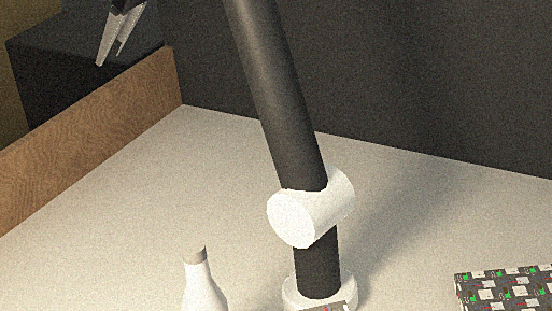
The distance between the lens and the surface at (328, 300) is 1.27 m.
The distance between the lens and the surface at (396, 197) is 1.54 m.
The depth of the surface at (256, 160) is 1.70 m.
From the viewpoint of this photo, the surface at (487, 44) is 1.48 m away.
